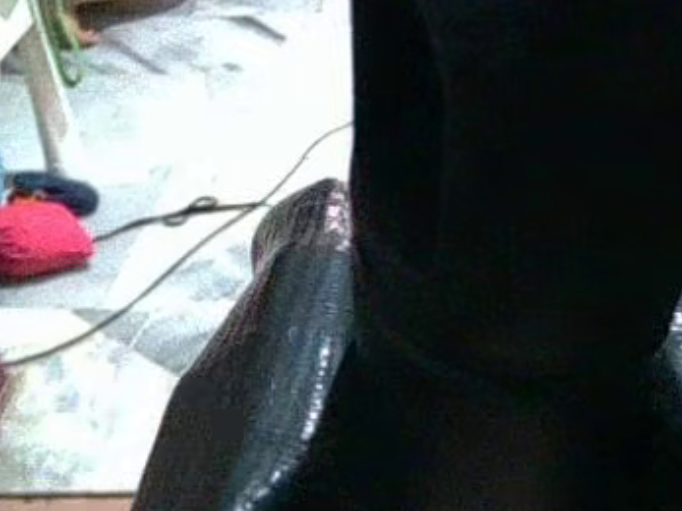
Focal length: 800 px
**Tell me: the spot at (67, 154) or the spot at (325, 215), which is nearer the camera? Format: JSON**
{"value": "spot at (325, 215)"}

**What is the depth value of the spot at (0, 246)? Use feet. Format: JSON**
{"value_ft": 4.2}

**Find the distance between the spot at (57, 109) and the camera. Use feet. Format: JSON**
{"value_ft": 4.6}

